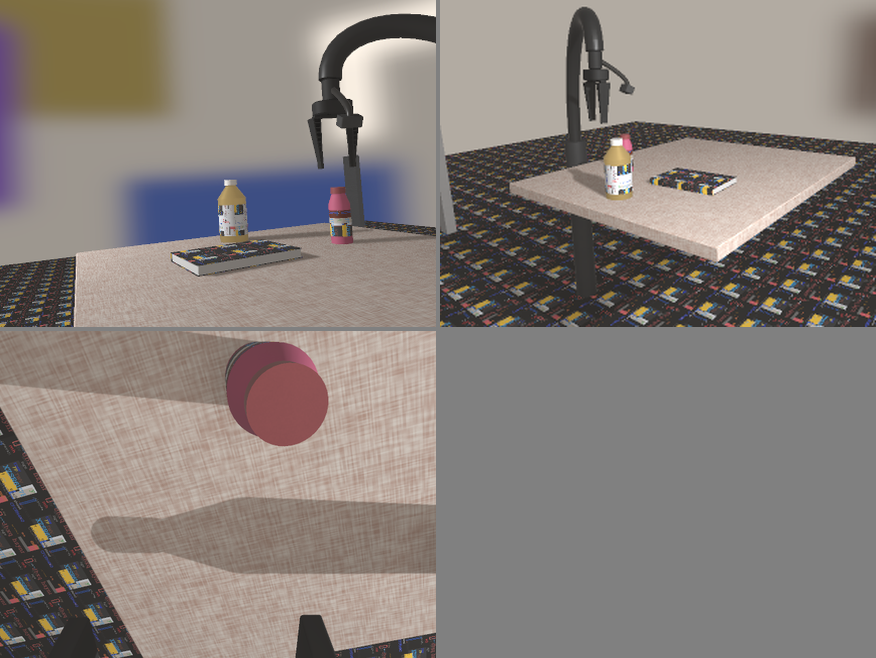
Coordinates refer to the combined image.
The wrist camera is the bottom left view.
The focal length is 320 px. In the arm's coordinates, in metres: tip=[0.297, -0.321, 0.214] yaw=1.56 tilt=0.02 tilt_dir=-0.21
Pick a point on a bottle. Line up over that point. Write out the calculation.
Bottle: pixel (276, 392)
Where the gripper would land: (210, 471)
Offset right in the image ≈ 0.029 m
Offset up in the image ≈ 0.075 m
Image right, in the arm's axes = (cos(yaw), sin(yaw)) = (cos(1.56), sin(1.56)) = (0.011, 1.000)
Image up, in the arm's axes = (-sin(yaw), cos(yaw)) = (-1.000, 0.011)
Move = offset right × image right + offset up × image up = 0.029 × (0.011, 1.000) + 0.075 × (-1.000, 0.011) = (-0.075, 0.030) m
New position = tip + move = (0.297, -0.321) + (-0.075, 0.030) = (0.222, -0.291) m
Length of the move = √((-0.075)² + 0.030²) = 0.081 m
Lined up already (within 0.02 m)? 0.081 ≥ 0.02, so no
